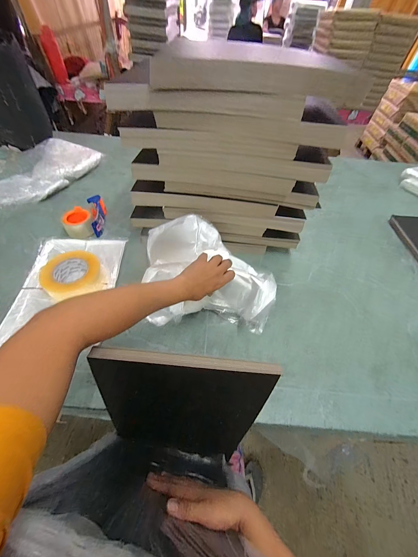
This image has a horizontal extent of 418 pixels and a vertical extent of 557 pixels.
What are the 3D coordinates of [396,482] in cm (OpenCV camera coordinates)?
(89.3, 97.4, 107.2)

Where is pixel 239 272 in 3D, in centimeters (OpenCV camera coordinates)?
(6.7, -1.3, 49.9)

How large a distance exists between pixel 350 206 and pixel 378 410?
0.759 meters

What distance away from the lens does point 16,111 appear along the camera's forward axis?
0.991 m

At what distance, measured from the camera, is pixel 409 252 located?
73.4 centimetres

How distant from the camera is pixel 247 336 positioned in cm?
53.1

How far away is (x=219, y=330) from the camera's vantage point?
1.764ft

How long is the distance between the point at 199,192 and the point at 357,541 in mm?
1560

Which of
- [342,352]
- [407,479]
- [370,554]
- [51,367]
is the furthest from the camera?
[407,479]

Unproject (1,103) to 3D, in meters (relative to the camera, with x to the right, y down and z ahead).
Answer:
(-0.900, -0.758, 0.976)

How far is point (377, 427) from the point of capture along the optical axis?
43.3 centimetres

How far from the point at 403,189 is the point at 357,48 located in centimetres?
131.7

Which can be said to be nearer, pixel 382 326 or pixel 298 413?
pixel 298 413

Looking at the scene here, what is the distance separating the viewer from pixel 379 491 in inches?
41.22

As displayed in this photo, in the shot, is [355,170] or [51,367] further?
[355,170]

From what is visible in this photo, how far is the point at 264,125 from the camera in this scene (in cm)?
45.7

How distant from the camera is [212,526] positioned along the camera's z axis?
30.0 cm

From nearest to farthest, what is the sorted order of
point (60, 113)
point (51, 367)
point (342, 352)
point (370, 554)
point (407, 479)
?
point (51, 367) → point (342, 352) → point (370, 554) → point (407, 479) → point (60, 113)

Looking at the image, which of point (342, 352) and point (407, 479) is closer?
point (342, 352)

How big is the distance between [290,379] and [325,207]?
2.310ft

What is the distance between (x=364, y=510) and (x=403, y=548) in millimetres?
186

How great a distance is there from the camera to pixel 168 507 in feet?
0.998

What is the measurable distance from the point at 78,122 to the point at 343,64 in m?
2.260
